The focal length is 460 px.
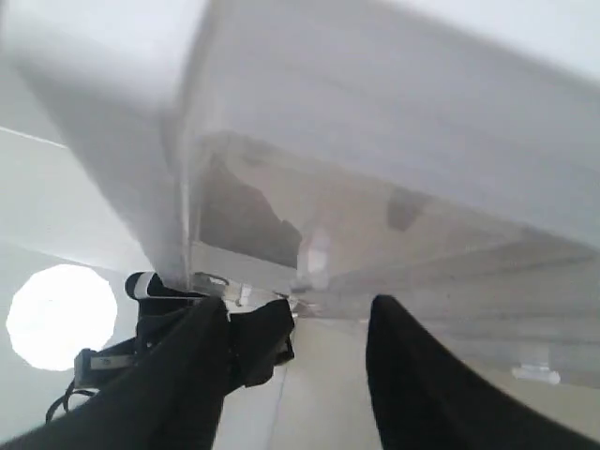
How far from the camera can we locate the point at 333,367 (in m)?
0.647

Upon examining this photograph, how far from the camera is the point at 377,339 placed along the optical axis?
0.306 ft

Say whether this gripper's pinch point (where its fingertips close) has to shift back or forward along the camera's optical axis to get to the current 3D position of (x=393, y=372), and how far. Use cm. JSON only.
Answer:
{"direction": "back", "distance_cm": 3.8}

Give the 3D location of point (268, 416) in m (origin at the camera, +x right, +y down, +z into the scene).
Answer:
(-0.056, 0.399, 0.876)

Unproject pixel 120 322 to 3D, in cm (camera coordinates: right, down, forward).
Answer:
(-33.2, 21.9, 86.8)

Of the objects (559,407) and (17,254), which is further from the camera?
(17,254)

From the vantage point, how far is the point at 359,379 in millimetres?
108

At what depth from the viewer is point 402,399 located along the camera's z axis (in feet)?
0.245

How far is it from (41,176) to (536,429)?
1025mm

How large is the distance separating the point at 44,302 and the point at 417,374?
92.2 centimetres

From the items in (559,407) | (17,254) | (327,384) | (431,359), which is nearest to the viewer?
(431,359)

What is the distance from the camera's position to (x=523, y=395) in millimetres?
290

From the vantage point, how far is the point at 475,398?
0.074 meters

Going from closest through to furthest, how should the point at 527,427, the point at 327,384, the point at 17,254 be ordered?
the point at 527,427 → the point at 327,384 → the point at 17,254

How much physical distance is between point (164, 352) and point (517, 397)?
281 millimetres

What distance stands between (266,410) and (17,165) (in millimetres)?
683

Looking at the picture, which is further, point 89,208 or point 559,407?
point 89,208

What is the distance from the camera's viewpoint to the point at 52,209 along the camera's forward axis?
0.913 meters

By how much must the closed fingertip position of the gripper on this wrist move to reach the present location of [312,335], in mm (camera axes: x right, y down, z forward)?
(25, 192, 673)

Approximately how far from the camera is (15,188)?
91.0 centimetres

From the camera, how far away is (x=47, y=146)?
0.951m

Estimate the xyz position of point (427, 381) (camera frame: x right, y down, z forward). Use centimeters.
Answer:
(2.2, 3.0, 7.9)

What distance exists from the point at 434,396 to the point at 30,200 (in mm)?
998

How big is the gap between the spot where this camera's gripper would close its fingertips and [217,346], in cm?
3.4

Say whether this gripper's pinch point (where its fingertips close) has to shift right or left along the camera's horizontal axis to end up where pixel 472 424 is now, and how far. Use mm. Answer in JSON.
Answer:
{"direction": "right", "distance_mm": 25}

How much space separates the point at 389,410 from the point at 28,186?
100.0cm

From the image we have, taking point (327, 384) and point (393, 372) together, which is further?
point (327, 384)
